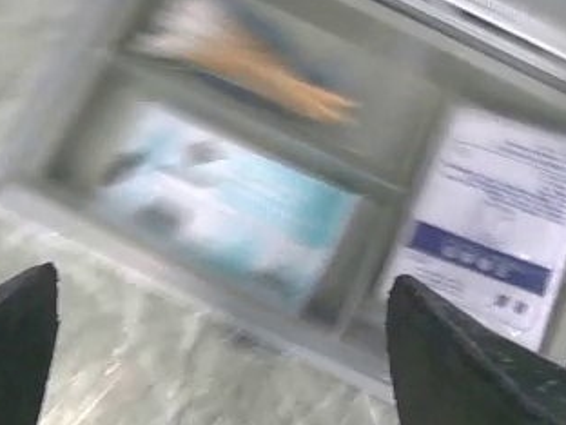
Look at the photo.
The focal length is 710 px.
The range from the camera to the surface at (149, 331) is 15.3 inches.
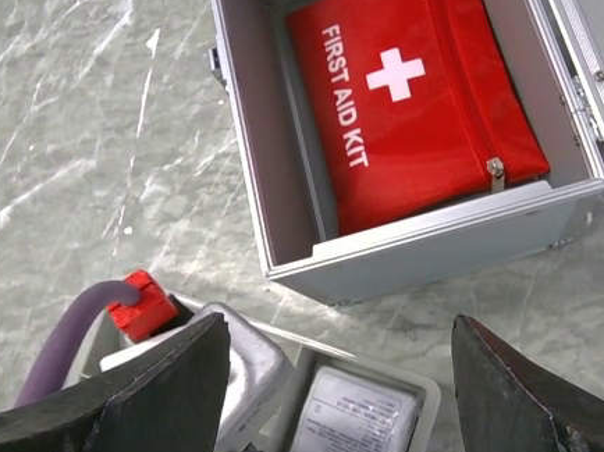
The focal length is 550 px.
The range from the camera to the surface at (276, 141) is 13.4 inches.
